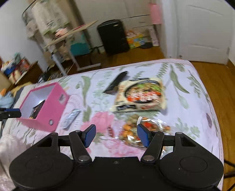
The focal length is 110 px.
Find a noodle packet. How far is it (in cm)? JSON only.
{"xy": [140, 95], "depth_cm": 33.2}
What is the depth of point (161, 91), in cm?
32.8
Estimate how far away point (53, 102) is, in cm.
41.3
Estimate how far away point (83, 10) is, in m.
1.16
